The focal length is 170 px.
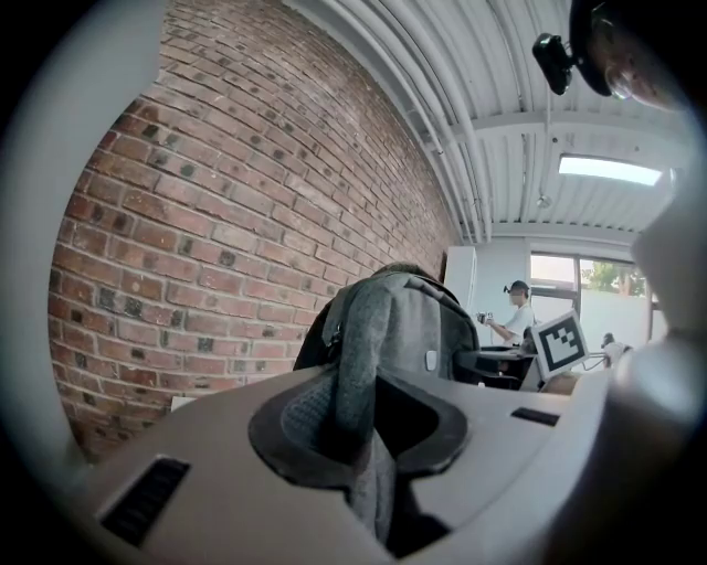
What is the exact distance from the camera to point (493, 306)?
2.152 m

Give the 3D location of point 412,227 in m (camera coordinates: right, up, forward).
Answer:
(0.415, 0.378, 1.090)

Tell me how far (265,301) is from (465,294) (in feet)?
5.380

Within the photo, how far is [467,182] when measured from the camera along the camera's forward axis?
1336 mm

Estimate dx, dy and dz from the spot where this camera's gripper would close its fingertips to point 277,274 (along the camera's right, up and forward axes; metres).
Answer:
(-0.235, 0.078, 0.372)

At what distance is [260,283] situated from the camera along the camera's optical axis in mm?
445

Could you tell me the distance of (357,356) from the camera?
0.096 metres

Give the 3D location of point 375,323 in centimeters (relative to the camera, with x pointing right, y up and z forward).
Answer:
(1.4, -2.7, 10.4)

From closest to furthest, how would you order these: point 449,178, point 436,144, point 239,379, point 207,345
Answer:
1. point 207,345
2. point 239,379
3. point 436,144
4. point 449,178

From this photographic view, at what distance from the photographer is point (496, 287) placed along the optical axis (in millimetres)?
2168

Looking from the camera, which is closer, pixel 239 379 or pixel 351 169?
pixel 239 379

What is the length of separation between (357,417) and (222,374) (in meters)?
0.507

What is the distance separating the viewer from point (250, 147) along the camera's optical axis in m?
0.361

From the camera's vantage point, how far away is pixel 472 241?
240.6cm

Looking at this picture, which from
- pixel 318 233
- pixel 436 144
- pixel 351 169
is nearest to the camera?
pixel 318 233

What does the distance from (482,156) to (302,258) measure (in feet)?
7.116

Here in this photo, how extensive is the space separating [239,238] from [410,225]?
1005mm

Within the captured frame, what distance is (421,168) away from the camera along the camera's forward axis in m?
1.175

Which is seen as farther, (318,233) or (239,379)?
(318,233)

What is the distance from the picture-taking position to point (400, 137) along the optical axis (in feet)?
3.021

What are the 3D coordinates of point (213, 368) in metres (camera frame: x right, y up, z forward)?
(-0.385, -0.239, 0.353)

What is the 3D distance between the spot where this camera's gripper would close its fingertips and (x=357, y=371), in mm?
18

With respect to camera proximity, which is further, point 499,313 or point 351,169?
point 499,313

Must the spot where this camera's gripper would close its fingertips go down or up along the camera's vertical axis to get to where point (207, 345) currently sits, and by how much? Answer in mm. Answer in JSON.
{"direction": "down", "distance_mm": 116}

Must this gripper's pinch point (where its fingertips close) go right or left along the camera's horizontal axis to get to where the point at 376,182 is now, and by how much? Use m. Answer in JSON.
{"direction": "right", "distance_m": 0.111}

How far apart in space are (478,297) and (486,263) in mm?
591
